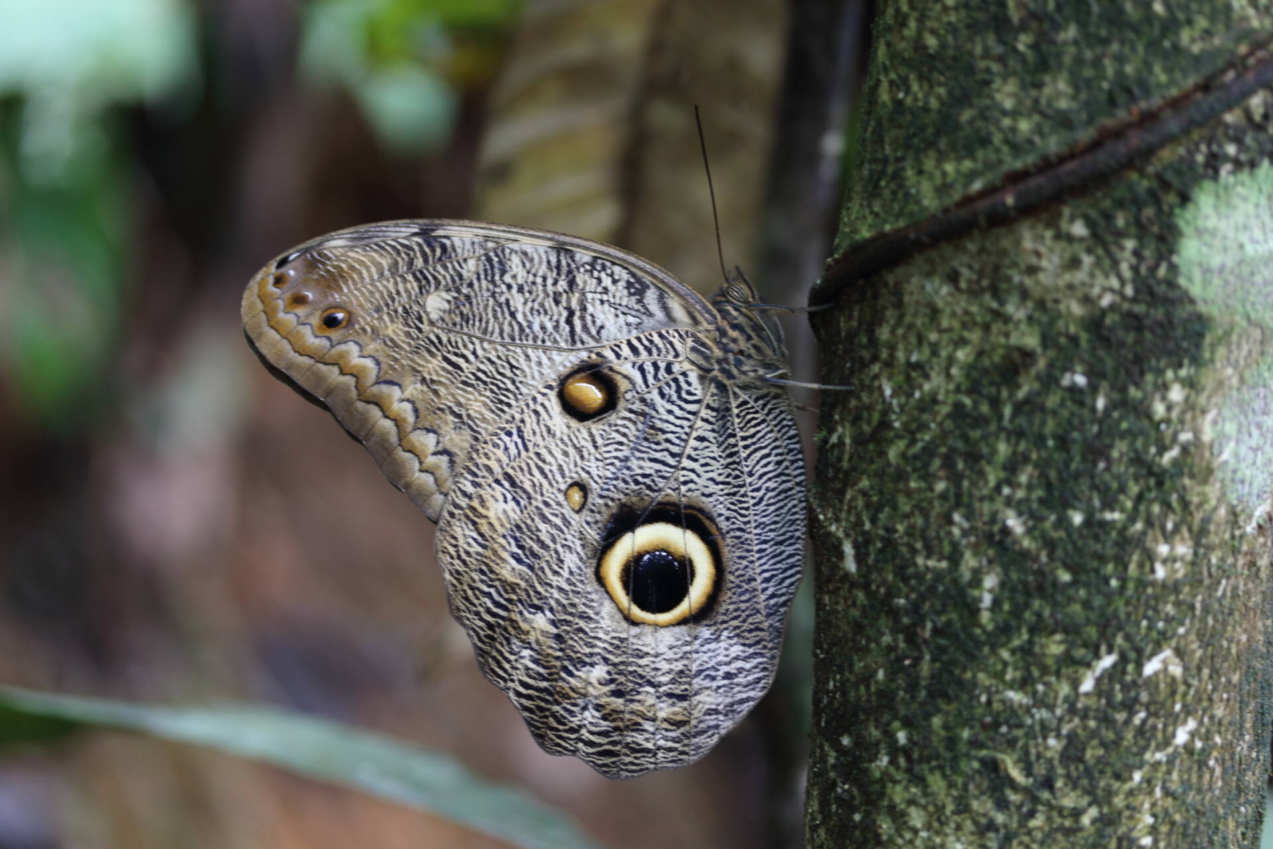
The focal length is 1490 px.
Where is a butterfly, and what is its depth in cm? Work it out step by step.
Location: (567, 465)
Edges: (364, 228), (762, 694)
Apparent span = √((762 − 364)² + (694 − 228)²) = 613 px
Actual span ≈ 8.9 cm
Depth = focal length × actual span ÷ apparent span = 1490 × 8.9 ÷ 613 = 21.6 cm
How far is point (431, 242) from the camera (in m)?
0.221
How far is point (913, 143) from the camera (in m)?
0.153
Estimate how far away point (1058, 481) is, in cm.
14.7
